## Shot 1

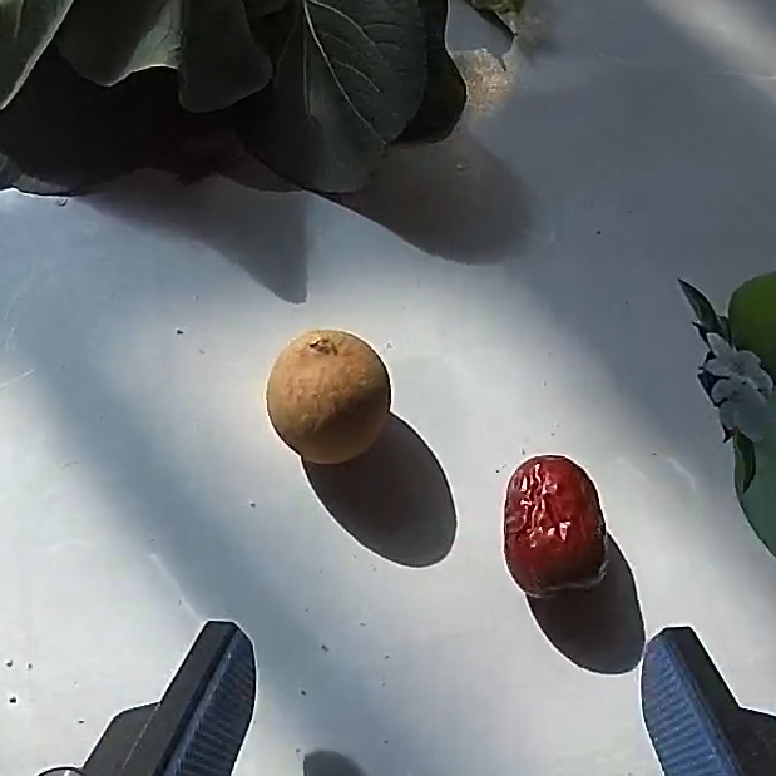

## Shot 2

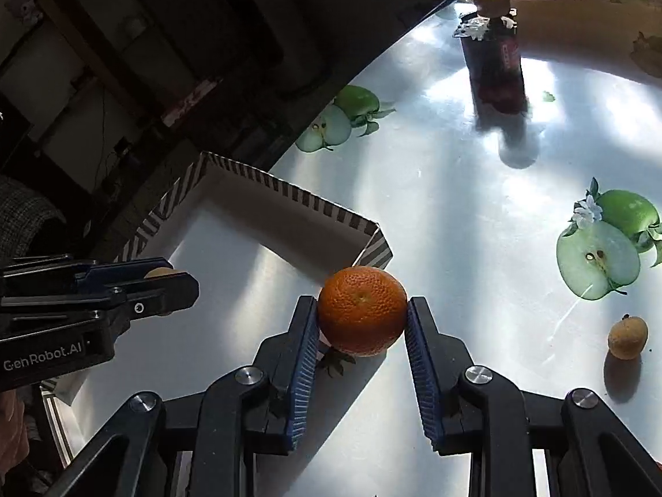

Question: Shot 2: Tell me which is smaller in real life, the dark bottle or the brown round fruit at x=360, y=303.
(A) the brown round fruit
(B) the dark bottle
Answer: (A) the brown round fruit

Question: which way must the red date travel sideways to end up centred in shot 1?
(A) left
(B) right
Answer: (A) left

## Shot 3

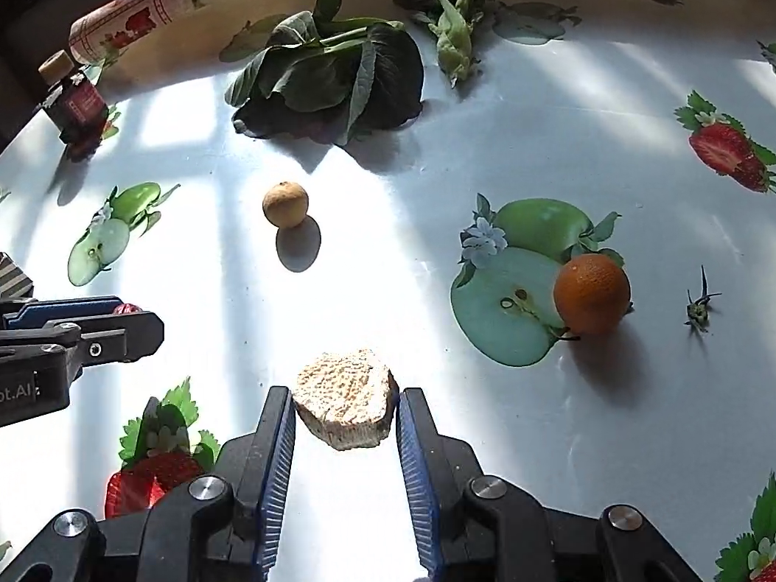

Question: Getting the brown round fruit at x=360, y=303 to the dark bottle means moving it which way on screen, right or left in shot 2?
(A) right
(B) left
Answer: (A) right

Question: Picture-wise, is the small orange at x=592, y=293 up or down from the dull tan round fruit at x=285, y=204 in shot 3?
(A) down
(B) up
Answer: (A) down

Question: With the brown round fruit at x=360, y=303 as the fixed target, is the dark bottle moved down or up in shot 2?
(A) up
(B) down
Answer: (B) down

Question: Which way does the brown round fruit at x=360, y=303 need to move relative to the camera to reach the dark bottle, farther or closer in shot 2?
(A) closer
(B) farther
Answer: (B) farther

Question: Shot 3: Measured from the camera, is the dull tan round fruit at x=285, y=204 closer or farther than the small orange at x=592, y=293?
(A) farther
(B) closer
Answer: (A) farther

